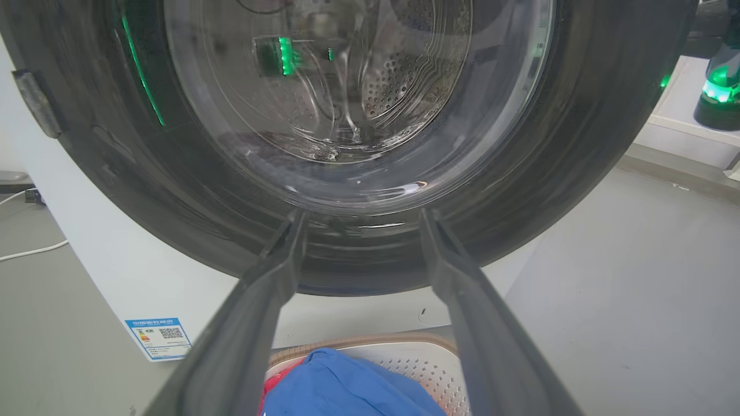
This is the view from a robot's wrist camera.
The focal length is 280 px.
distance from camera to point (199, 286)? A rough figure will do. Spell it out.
Three hundred fifty-nine millimetres.
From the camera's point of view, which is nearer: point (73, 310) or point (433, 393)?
Point (433, 393).
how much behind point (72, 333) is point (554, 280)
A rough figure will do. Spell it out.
Two hundred thirteen millimetres.
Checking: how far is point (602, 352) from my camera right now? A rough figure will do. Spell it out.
Five hundred fifty-four millimetres.
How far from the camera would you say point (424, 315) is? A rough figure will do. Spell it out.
Five hundred one millimetres.
